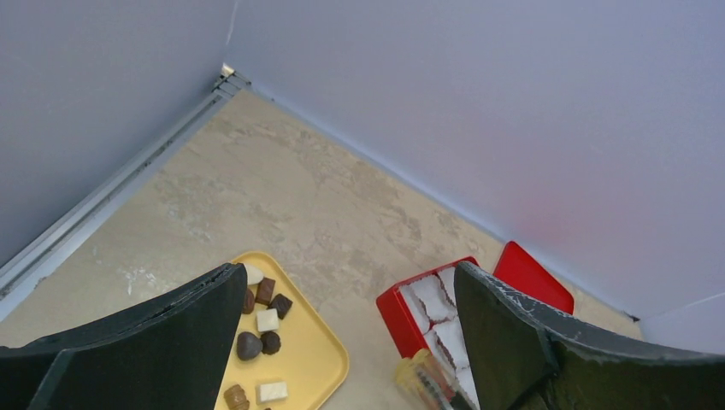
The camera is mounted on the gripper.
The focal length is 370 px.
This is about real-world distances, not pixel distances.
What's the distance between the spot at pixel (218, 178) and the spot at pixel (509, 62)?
approx. 510 millimetres

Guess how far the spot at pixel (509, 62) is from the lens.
approx. 605 millimetres

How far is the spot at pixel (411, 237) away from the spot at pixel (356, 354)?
approx. 260 millimetres

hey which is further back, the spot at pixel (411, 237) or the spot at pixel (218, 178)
the spot at pixel (411, 237)

